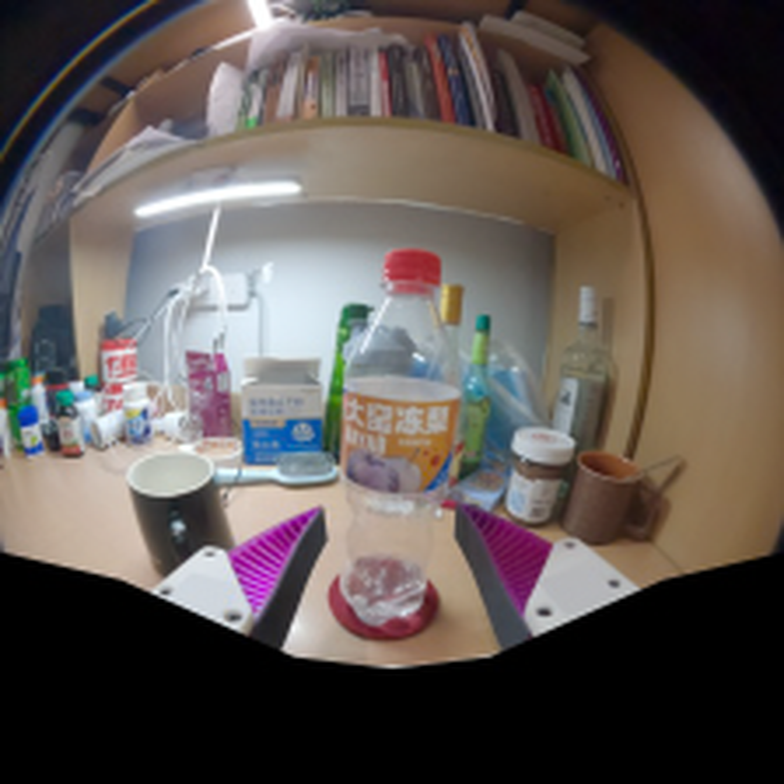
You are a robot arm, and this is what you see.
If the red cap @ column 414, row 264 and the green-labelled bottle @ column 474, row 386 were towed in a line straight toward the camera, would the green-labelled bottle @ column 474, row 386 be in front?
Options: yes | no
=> no
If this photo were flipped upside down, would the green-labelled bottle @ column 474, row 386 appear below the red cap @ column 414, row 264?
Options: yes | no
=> no
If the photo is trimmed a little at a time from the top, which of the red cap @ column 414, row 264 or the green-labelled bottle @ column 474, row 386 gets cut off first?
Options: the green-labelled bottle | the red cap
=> the red cap
